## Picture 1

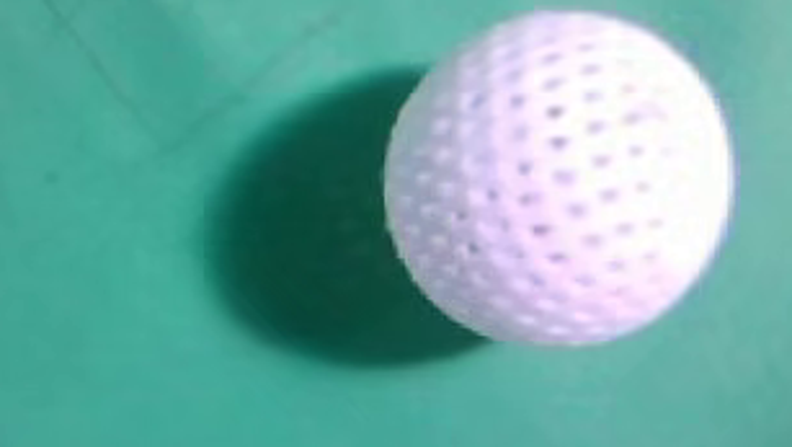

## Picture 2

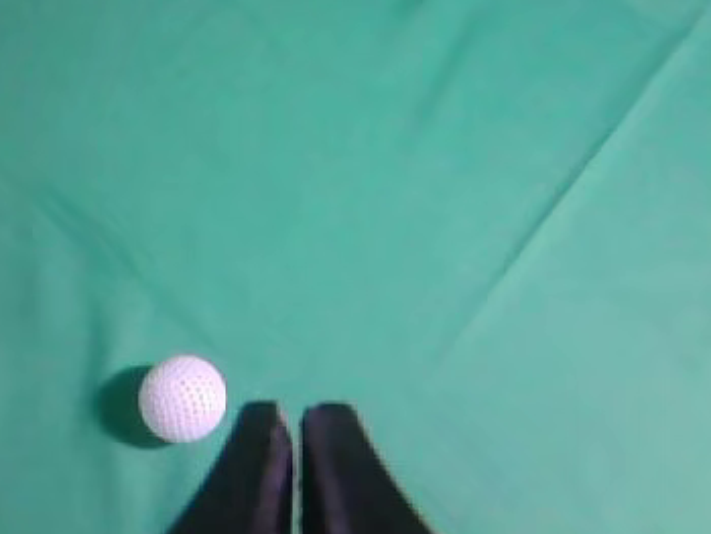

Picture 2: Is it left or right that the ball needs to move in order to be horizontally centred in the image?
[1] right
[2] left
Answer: [1] right
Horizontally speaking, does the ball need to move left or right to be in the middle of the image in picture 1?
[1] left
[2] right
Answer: [1] left
